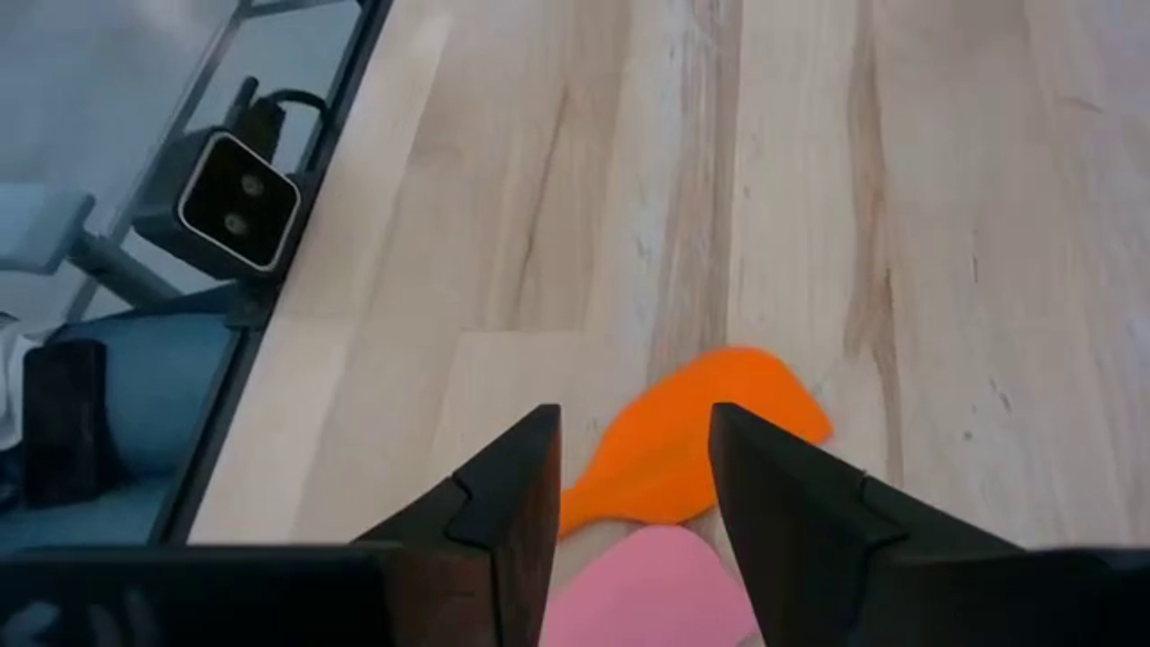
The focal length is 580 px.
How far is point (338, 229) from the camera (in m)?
0.25
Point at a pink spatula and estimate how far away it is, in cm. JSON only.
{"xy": [656, 593], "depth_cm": 15.5}
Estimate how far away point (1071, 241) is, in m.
0.16
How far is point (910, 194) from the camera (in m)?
0.18
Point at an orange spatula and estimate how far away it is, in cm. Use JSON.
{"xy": [644, 484], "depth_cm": 16.9}
